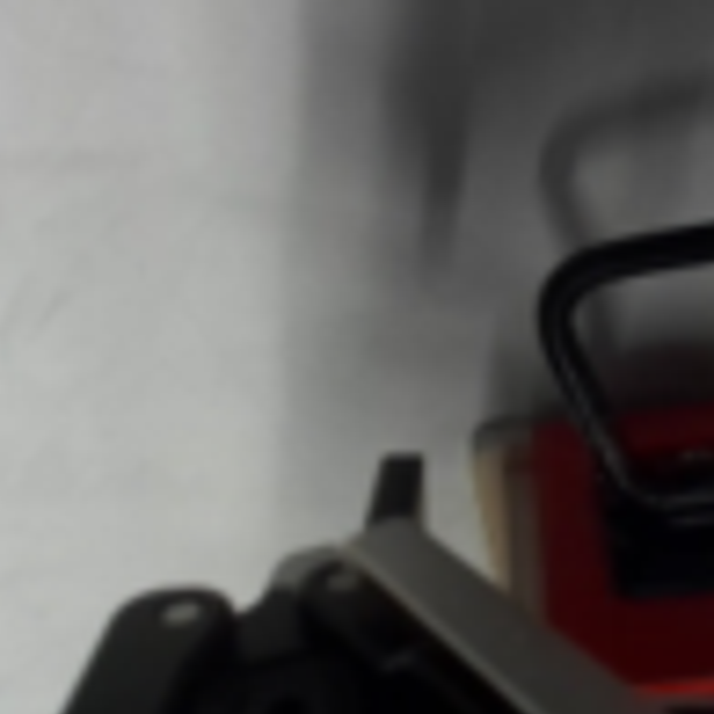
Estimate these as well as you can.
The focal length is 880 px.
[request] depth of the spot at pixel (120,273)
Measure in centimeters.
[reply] Its depth is about 23.6 cm.
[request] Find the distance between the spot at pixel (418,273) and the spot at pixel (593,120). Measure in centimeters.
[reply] Roughly 5.8 cm in a straight line.
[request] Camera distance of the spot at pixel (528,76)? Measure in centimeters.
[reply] 19.8 cm from the camera.
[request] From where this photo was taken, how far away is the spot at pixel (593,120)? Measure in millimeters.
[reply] I'd say 201 mm.
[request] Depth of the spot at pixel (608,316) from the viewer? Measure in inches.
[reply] The depth is 8.8 in.
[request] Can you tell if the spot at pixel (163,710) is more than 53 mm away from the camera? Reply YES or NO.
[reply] YES
